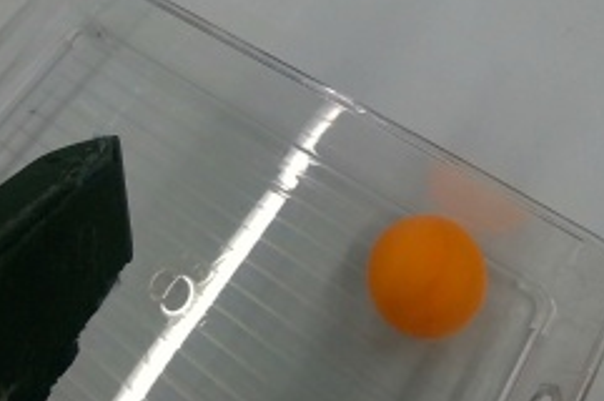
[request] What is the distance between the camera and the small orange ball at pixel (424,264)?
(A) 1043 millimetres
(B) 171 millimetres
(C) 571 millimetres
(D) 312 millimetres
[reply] B
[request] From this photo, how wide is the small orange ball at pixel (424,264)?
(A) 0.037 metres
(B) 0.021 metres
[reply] A
